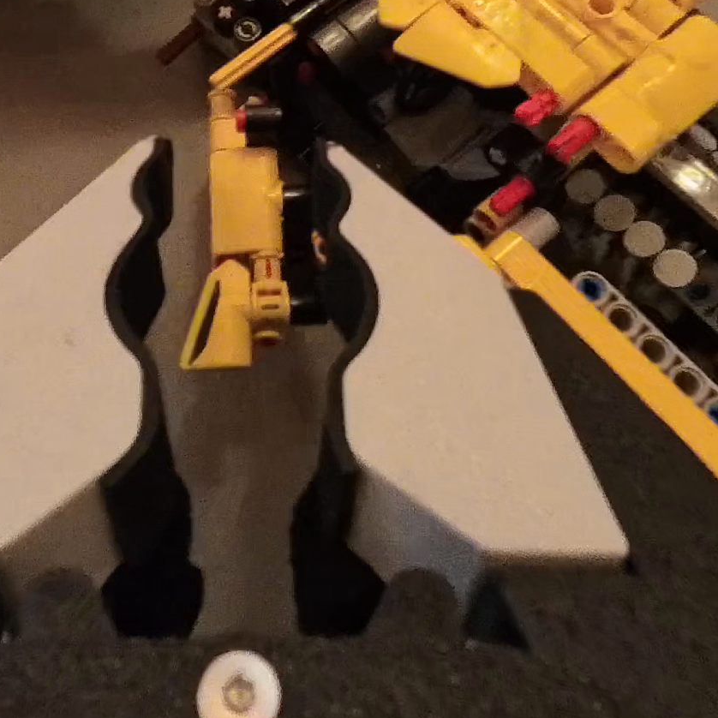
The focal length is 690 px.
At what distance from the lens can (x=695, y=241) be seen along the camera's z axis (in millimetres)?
160

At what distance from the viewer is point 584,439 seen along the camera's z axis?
81mm

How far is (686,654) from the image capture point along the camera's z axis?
0.07 meters

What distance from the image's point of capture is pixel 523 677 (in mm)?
59

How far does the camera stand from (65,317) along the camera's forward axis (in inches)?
3.34
